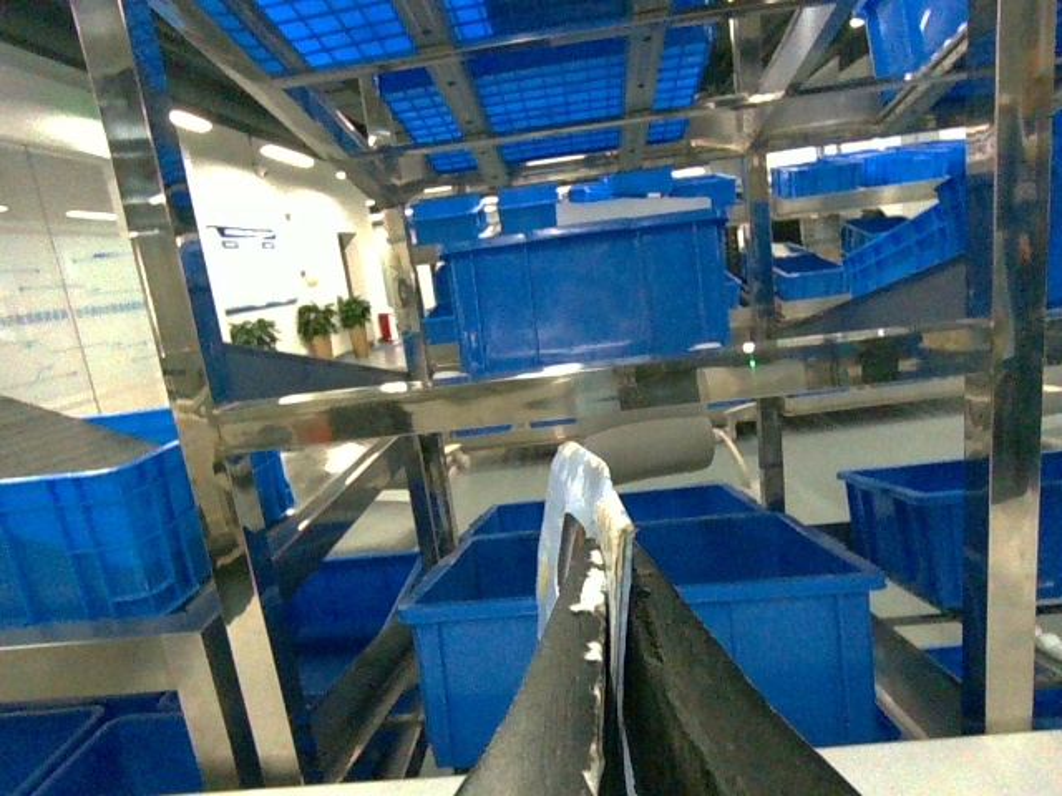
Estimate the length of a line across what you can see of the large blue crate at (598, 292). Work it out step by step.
Actual span ≈ 31.9 cm
Edge pixels: (455, 309), (722, 278)
Span in the image = sqrt((722 - 455)^2 + (309 - 278)^2) = 269 px
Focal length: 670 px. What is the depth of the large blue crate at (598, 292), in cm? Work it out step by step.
Depth = focal length * actual span / span in the image = 670 * 31.9 / 269 = 79.5 cm
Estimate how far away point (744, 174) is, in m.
1.185
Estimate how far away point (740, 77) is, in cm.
106.5
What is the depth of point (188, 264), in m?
0.514
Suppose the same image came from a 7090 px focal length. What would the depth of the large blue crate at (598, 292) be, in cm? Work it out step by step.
Depth = focal length * actual span / span in the image = 7090 * 31.9 / 269 = 840.8 cm
